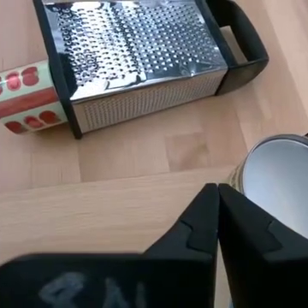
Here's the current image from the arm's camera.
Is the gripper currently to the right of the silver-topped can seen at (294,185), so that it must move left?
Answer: no
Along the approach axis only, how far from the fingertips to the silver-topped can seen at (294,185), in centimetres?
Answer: 5.2 centimetres
